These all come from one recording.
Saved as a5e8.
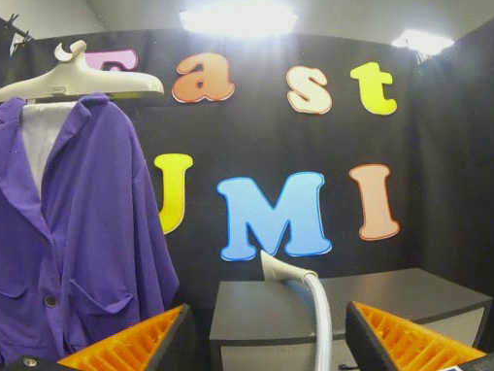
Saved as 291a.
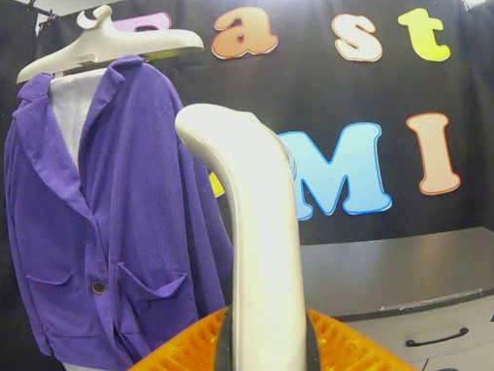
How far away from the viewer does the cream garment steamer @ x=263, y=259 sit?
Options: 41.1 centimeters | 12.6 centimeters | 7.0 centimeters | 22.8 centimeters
12.6 centimeters
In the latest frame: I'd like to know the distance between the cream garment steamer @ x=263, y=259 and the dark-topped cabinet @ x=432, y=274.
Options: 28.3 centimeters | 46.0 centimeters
46.0 centimeters
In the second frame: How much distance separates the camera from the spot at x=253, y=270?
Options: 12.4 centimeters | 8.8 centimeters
12.4 centimeters
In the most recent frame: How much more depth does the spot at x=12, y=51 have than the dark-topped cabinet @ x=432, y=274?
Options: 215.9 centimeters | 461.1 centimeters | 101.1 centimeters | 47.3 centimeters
47.3 centimeters
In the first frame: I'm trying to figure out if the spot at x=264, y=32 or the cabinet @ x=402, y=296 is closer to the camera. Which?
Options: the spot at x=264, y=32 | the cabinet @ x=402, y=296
the cabinet @ x=402, y=296
